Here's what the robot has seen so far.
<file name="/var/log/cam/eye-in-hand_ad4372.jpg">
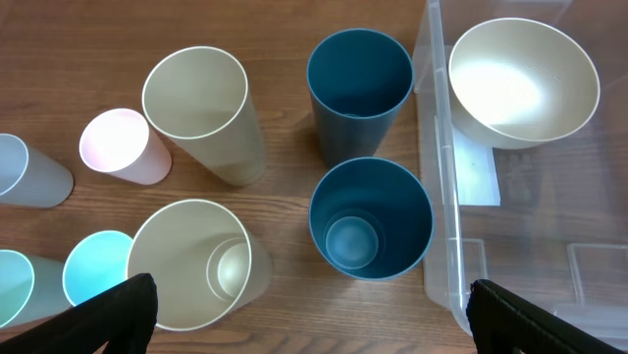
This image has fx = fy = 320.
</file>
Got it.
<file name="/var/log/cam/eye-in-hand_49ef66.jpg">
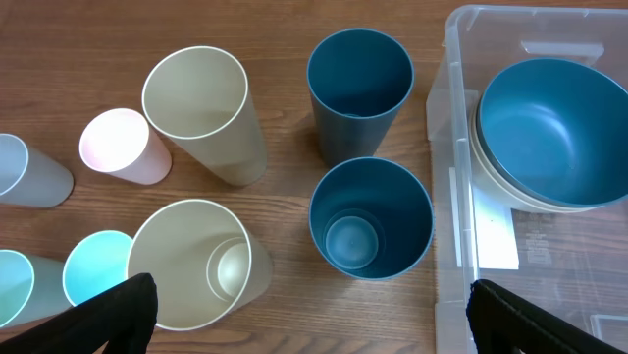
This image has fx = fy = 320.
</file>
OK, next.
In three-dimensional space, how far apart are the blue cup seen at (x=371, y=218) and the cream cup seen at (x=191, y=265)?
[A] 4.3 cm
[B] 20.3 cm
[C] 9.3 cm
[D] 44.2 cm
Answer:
[B] 20.3 cm
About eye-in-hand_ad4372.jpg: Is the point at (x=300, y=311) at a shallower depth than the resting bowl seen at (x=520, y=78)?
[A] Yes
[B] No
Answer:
[A] Yes
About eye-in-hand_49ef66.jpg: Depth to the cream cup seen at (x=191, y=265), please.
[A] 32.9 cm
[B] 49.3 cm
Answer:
[A] 32.9 cm
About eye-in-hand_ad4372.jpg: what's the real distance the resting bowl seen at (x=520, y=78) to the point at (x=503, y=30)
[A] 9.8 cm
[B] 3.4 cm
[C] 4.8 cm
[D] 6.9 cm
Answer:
[D] 6.9 cm
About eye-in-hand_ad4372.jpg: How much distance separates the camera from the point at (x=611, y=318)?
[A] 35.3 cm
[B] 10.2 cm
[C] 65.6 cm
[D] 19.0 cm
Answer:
[A] 35.3 cm
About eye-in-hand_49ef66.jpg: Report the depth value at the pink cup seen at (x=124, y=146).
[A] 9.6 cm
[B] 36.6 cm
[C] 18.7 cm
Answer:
[B] 36.6 cm
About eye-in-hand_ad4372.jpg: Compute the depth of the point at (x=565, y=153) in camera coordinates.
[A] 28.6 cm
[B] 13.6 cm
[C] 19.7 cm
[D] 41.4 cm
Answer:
[D] 41.4 cm
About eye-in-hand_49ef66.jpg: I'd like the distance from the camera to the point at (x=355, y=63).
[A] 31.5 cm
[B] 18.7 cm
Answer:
[A] 31.5 cm
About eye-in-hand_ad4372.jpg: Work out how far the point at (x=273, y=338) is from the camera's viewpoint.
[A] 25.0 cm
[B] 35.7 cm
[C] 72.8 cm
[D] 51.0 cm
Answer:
[B] 35.7 cm
